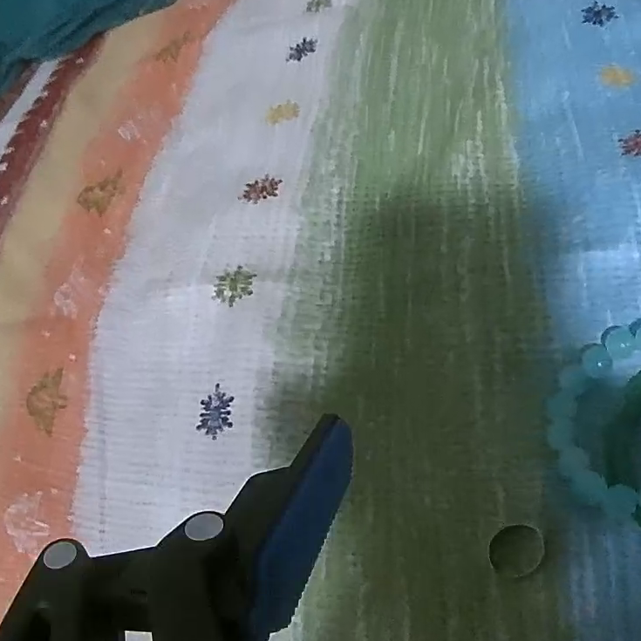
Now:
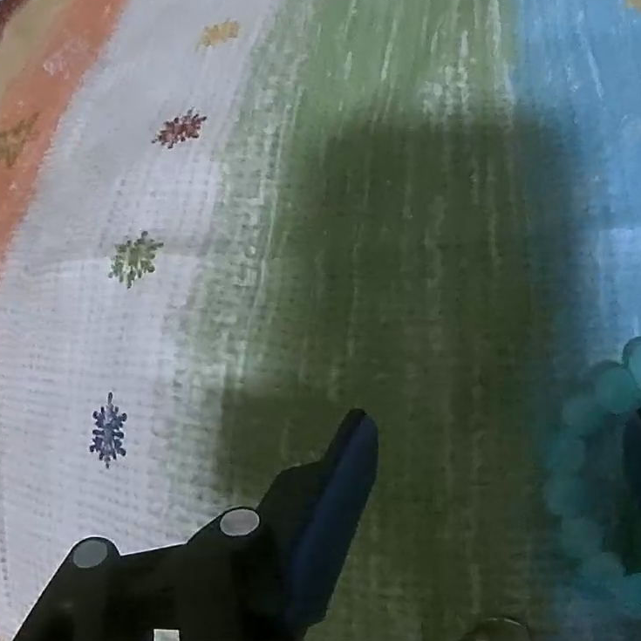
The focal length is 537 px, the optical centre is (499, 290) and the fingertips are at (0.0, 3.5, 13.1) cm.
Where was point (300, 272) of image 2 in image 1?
[367, 293]
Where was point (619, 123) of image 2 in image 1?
[594, 176]
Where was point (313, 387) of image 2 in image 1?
[381, 370]
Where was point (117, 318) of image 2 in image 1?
[221, 329]
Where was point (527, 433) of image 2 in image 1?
[534, 395]
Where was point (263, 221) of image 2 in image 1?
[335, 257]
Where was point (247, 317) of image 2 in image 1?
[328, 324]
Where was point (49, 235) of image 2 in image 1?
[149, 269]
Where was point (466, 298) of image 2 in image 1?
[488, 305]
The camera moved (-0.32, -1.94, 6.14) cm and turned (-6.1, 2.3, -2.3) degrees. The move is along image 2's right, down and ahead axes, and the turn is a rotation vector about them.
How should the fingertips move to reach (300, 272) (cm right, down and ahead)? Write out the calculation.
Match in image 1: (367, 293)
Lens distortion: too large to triangulate
Depth ≈ 15.0 cm
Right of the camera ≈ -5.8 cm
Down from the camera ≈ -0.5 cm
Offset = (right, down, depth) - fingertips = (-5.8, -0.5, 15.0) - (0.0, 3.5, 13.1) = (-5.8, -4.0, 1.9) cm
Is that point where the fingertips would close? no
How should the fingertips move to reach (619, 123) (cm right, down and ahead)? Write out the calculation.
Match in image 1: (594, 176)
Lens distortion: small
Corrected for the turn = (594, 176) rotated by (6.1, -2.3, 2.3) degrees = (580, 119)
Disparity in x = 580 - 619 = -39 px
Pixels from centre = 580 - 499 = 81 px
Depth = (focal length × move right - pixels from centre × move ahead) / disparity = (537 × (-0.32) - 81 × 6.14) / (-39) = (-171.84 - 497.34) / (-39) = -669.18 / (-39) = 17.2 cm
Right of the camera ≈ 4.1 cm
Down from the camera ≈ -5.6 cm
Offset = (right, down, depth) - fingertips = (4.1, -5.6, 17.2) - (0.0, 3.5, 13.1) = (4.1, -9.1, 4.1) cm
Is that point where the fingertips would close? no
